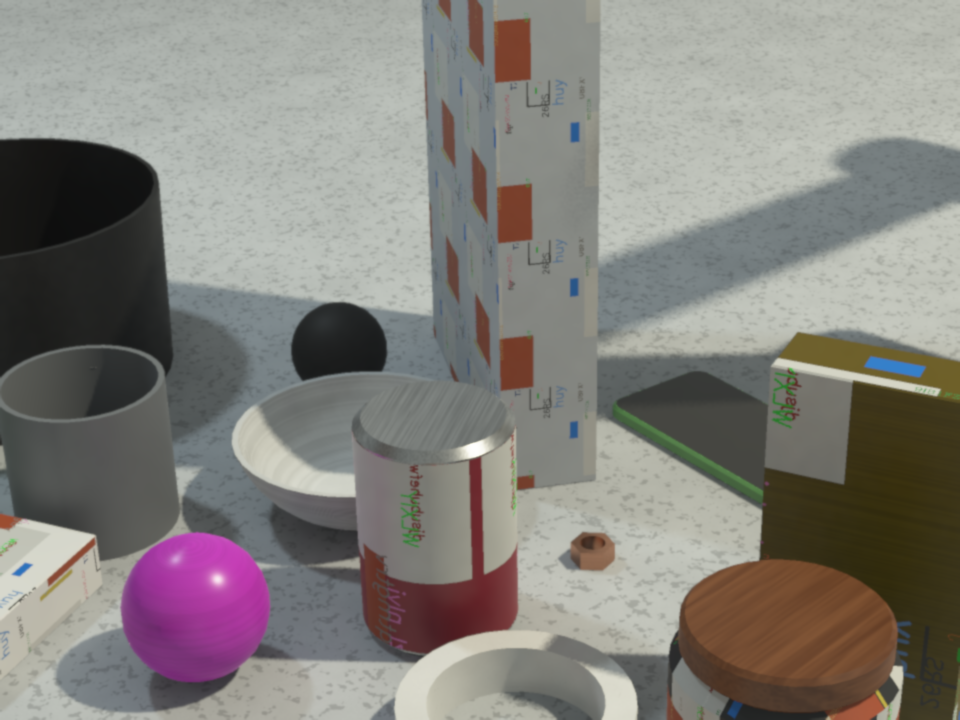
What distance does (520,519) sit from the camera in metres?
0.918

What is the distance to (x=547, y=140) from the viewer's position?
33.79 inches

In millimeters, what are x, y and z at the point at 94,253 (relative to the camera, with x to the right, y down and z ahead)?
(-214, -59, 979)

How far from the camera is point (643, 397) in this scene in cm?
101.8

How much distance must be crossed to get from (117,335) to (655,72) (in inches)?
28.71

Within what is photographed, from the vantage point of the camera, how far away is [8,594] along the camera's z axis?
2.666 ft

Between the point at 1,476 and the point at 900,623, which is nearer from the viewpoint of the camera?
the point at 900,623

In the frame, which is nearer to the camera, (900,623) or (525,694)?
(900,623)

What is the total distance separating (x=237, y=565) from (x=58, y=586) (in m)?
0.110

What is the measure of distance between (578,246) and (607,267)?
0.320 metres

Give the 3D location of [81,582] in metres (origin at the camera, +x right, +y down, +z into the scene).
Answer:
(-0.193, 0.108, 0.853)

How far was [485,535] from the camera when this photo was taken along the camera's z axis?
2.579 feet

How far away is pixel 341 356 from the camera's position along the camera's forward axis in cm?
100.8

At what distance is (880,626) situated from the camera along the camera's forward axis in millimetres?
638

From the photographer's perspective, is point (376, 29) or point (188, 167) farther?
point (376, 29)

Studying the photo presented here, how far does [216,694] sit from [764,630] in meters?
0.275

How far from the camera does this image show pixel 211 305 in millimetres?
1164
